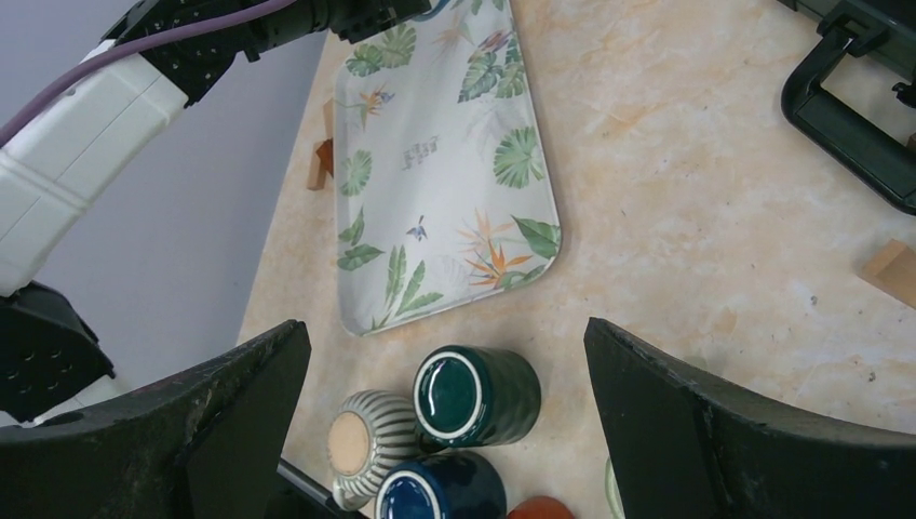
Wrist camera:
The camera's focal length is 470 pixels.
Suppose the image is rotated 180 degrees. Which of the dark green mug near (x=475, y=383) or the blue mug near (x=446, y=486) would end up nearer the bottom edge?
the dark green mug
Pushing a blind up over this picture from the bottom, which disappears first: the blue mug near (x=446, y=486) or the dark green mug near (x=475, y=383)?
the blue mug
